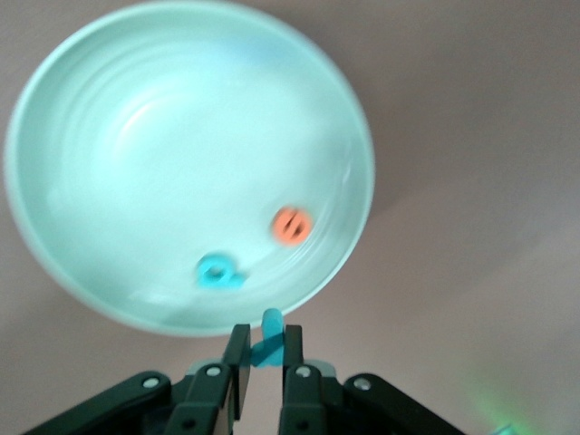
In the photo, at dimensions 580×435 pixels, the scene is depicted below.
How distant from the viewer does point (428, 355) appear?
1.094 ft

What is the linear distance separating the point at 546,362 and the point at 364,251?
0.275m

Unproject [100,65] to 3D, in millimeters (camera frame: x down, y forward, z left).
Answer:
(-77, 175, 97)

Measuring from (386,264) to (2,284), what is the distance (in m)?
0.268

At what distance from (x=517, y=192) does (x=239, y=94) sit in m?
0.222

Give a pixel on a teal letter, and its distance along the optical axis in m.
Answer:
(273, 321), 0.157 m

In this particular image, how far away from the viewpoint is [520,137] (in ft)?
0.817

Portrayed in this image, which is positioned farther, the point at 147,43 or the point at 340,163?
the point at 340,163

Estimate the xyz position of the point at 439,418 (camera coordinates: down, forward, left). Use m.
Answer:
(0.055, 0.095, -0.040)

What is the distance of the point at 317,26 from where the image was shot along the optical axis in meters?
0.196

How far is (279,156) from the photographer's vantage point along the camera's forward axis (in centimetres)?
22.0

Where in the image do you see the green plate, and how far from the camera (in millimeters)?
(162, 163), 209 millimeters

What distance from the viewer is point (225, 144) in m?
0.211

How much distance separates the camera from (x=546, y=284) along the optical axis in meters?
0.321

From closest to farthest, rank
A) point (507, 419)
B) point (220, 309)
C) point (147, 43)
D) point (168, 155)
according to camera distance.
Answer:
point (147, 43), point (168, 155), point (220, 309), point (507, 419)

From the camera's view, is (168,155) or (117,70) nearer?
(117,70)

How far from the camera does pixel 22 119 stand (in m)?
0.166

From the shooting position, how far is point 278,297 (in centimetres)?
25.0

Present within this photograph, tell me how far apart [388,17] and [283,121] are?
8.4 centimetres
